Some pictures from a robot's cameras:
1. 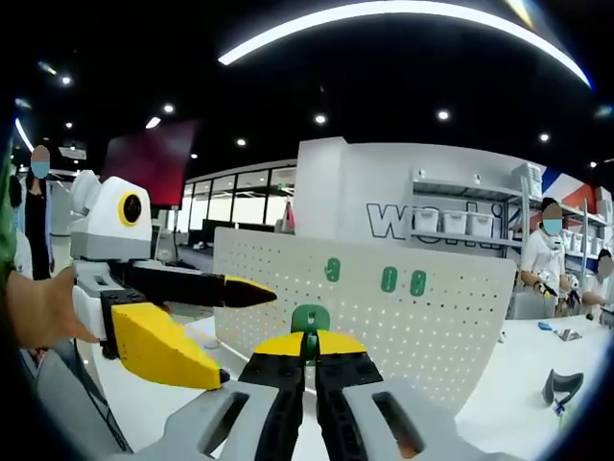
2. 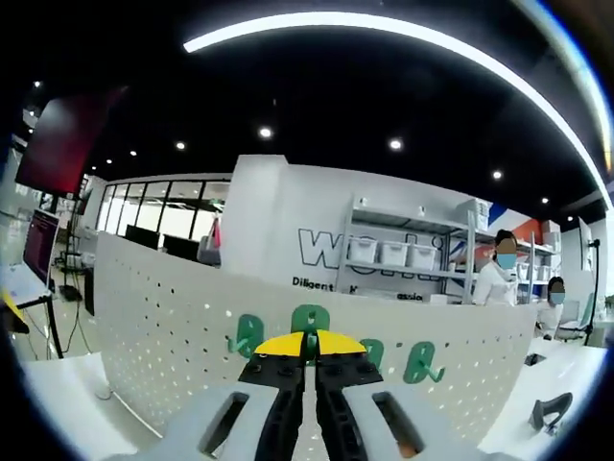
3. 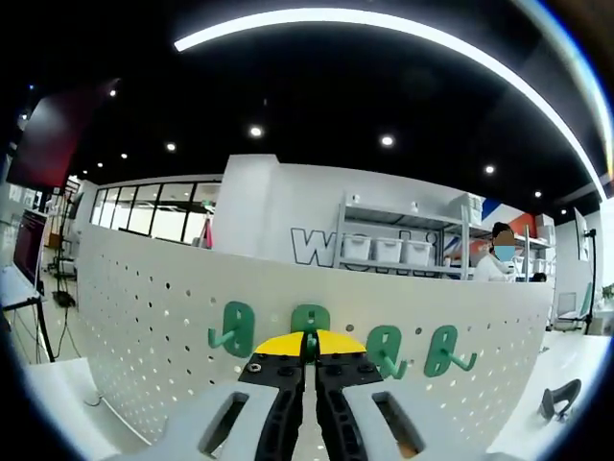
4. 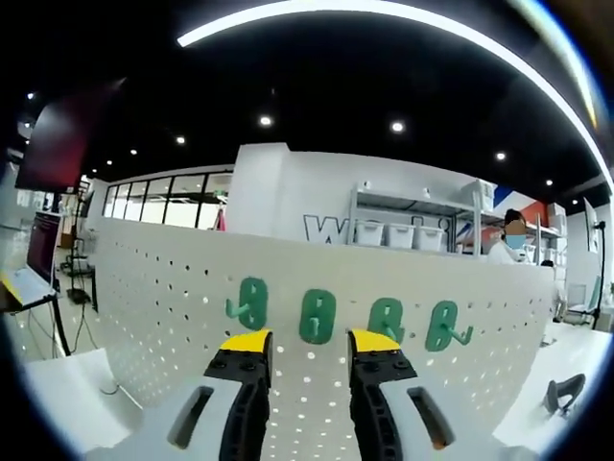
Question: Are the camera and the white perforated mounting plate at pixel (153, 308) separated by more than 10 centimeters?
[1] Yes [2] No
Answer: 1

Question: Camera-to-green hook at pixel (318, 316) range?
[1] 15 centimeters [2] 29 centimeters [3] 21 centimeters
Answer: 1

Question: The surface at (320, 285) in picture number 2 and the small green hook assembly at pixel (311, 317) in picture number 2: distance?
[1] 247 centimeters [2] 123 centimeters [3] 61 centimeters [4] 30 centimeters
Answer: 1

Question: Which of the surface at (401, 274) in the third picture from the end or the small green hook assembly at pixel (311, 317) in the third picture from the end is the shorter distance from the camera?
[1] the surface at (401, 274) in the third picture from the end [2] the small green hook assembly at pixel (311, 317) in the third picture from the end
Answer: 2

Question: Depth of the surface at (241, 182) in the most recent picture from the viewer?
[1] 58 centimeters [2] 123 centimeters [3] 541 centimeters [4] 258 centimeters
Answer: 4

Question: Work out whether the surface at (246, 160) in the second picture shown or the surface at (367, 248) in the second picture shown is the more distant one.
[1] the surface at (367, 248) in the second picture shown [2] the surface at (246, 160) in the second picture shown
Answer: 2

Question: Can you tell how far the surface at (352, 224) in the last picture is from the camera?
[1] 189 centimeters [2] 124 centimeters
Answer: 1

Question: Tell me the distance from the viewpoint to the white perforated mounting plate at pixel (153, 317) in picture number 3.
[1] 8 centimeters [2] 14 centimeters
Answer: 2

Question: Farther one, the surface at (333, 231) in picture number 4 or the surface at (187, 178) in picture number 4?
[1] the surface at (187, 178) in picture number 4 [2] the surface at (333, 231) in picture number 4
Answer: 1

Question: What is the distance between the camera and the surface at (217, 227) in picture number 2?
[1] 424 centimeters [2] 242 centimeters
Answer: 2

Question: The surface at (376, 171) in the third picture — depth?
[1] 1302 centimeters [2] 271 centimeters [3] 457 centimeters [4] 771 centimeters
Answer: 2

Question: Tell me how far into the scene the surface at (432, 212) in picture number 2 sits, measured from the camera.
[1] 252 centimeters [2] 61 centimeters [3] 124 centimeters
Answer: 1

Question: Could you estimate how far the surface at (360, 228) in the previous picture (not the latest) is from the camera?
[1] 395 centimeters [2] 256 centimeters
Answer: 2

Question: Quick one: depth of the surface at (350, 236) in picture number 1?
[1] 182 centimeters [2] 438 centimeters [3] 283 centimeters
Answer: 3

